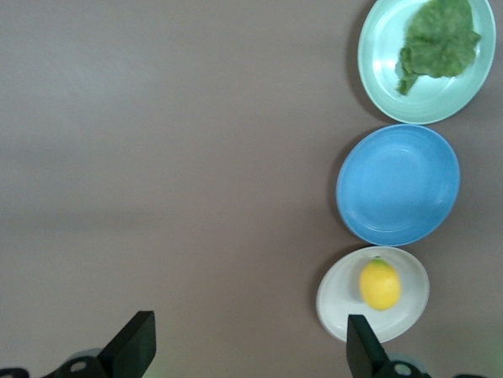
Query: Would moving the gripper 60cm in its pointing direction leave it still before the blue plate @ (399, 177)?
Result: no
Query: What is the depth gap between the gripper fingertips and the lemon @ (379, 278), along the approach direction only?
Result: 35.6cm in the pointing direction.
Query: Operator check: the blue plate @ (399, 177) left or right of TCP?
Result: From what I can see, right.
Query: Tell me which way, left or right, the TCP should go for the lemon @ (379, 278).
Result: Right!
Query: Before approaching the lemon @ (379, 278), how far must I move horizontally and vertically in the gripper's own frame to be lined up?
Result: Move 18.3cm right and 8.5cm down.
